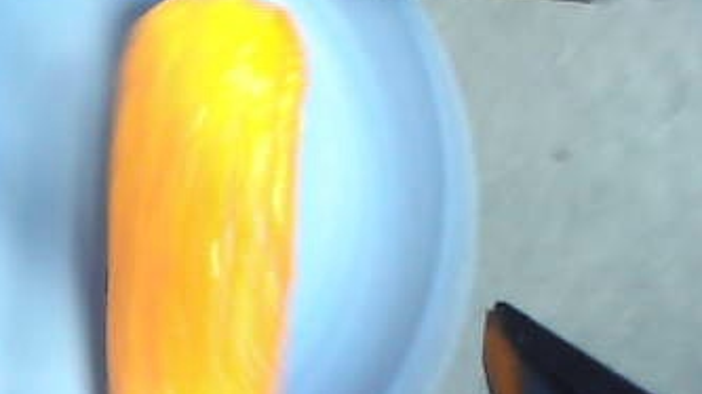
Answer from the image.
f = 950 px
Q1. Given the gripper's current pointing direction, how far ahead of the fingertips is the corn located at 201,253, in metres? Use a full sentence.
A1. The approach depth from the fingertips to the corn located at 201,253 is about 0.092 metres.

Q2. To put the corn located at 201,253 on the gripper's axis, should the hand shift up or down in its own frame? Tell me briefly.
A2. You'd move down.

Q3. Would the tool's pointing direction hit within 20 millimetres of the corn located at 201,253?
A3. no

